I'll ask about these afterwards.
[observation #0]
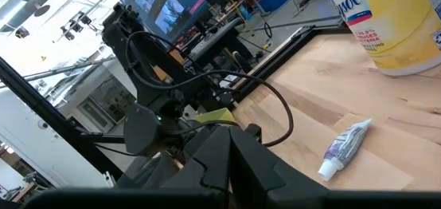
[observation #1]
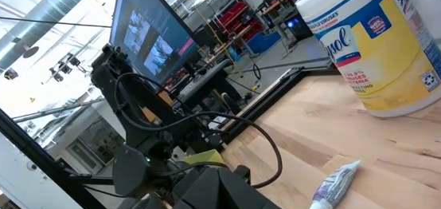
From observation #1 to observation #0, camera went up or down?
down
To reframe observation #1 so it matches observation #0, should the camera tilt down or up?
down
